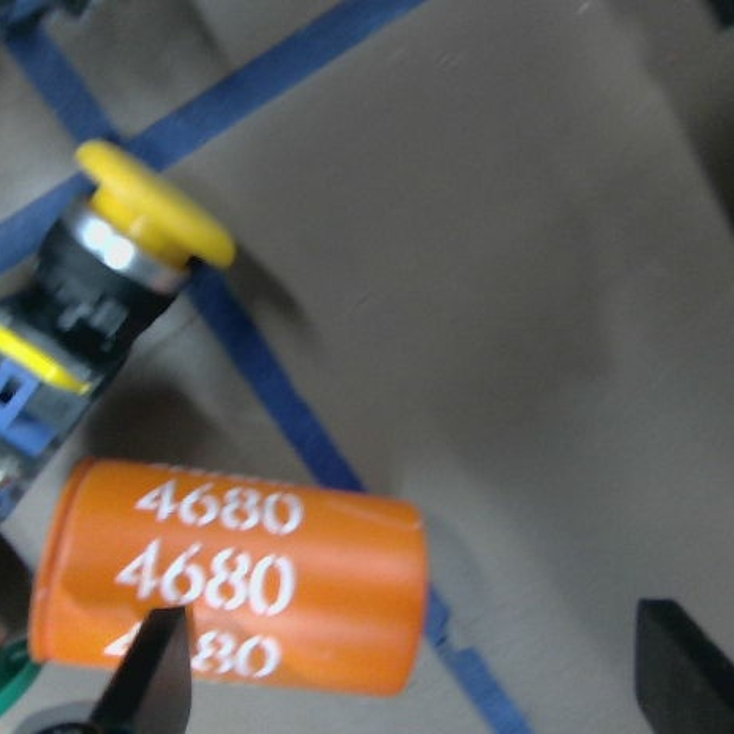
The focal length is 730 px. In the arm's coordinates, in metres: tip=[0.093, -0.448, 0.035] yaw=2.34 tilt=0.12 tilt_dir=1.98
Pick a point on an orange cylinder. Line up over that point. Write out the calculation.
Orange cylinder: at (301, 579)
Where the gripper would land: (406, 620)
Offset right in the picture ≈ -0.023 m
Offset up in the picture ≈ 0.012 m
Picture right, in the arm's axes = (cos(yaw), sin(yaw)) = (cos(2.34), sin(2.34)) = (-0.696, 0.718)
Picture up, in the arm's axes = (-sin(yaw), cos(yaw)) = (-0.718, -0.696)
Move = offset right * picture right + offset up * picture up = -0.023 * (-0.696, 0.718) + 0.012 * (-0.718, -0.696) = (0.007, -0.025) m
Target = tip + move = (0.093, -0.448) + (0.007, -0.025) = (0.100, -0.473) m
Length of the move = sqrt(0.007^2 + (-0.025)^2) = 0.026 m
Lined up to begin with (within 0.02 m)? 0.026 >= 0.02, so no
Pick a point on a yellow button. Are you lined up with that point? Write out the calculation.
Yellow button: at (135, 200)
Where the gripper would land: (406, 620)
Offset right in the picture ≈ -0.052 m
Offset up in the picture ≈ 0.091 m
Picture right, in the arm's axes = (cos(yaw), sin(yaw)) = (cos(2.34), sin(2.34)) = (-0.696, 0.718)
Picture up, in the arm's axes = (-sin(yaw), cos(yaw)) = (-0.718, -0.696)
Move = offset right * picture right + offset up * picture up = -0.052 * (-0.696, 0.718) + 0.091 * (-0.718, -0.696) = (-0.029, -0.101) m
Target = tip + move = (0.093, -0.448) + (-0.029, -0.101) = (0.064, -0.549) m
Length of the move = sqrt((-0.029)^2 + (-0.101)^2) = 0.105 m
Lined up (within 0.02 m)? 0.105 >= 0.02, so no
